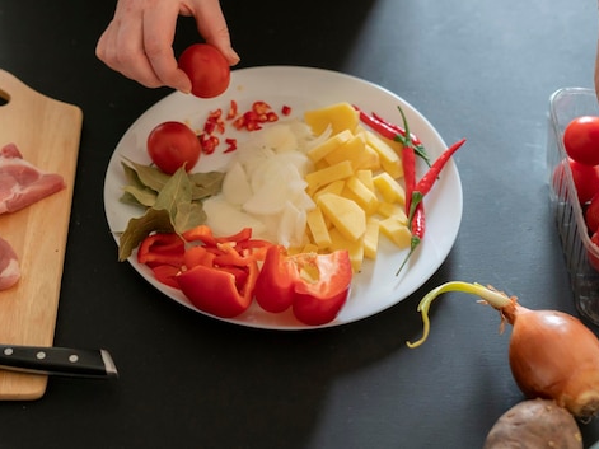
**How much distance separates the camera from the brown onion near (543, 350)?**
The camera is 98.6 cm from the brown onion near (543, 350).

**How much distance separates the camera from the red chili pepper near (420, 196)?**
The camera is 114.5 cm from the red chili pepper near (420, 196).

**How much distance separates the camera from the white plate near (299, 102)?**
The camera is 125.0 cm from the white plate near (299, 102).

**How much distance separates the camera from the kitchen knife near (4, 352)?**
The camera is 101.9 cm from the kitchen knife near (4, 352).

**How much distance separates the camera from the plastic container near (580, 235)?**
The camera is 106.5 cm from the plastic container near (580, 235).

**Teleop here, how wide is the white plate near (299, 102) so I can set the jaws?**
Around 29.2 cm, I'd say.

